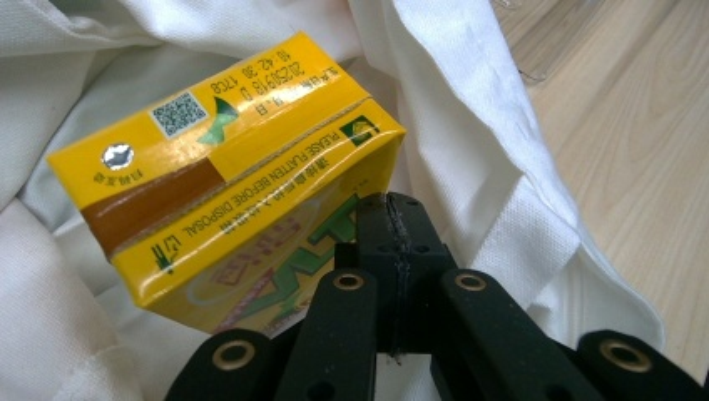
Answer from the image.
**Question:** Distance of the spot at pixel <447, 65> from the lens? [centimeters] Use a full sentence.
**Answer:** The range from the camera to the spot at pixel <447, 65> is 11.6 cm.

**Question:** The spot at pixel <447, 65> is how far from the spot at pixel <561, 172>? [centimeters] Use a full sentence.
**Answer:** The distance separating the spot at pixel <561, 172> and the spot at pixel <447, 65> is roughly 13.0 cm.

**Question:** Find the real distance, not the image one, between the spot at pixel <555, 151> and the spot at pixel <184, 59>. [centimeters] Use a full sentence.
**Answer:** A straight line from the spot at pixel <555, 151> to the spot at pixel <184, 59> would be 20.5 cm long.

